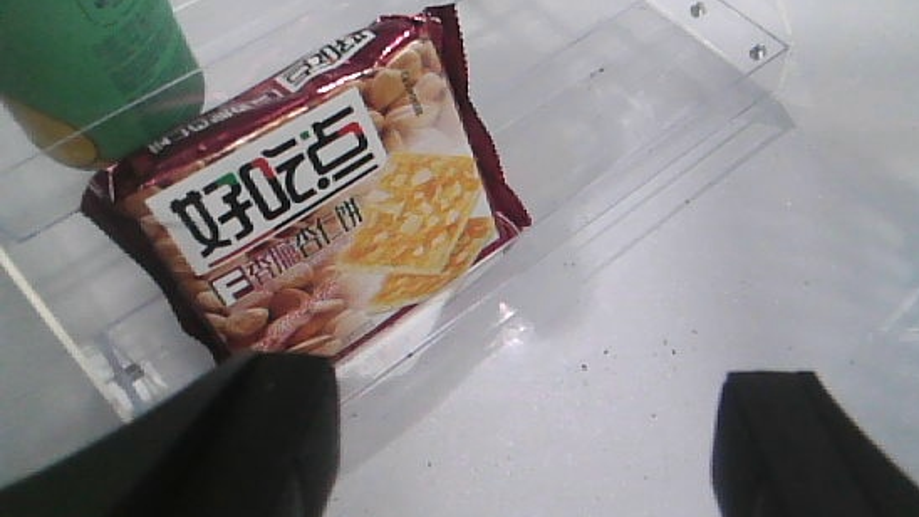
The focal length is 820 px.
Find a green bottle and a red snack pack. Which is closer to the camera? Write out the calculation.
Green bottle: at (91, 37), depth ≈ 26.1 cm
Red snack pack: at (332, 197), depth ≈ 30.5 cm
Comparison: 26.1 < 30.5
Closer to the camera: green bottle
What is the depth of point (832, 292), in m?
0.383
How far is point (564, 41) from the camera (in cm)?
48.0
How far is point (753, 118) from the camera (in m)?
0.444
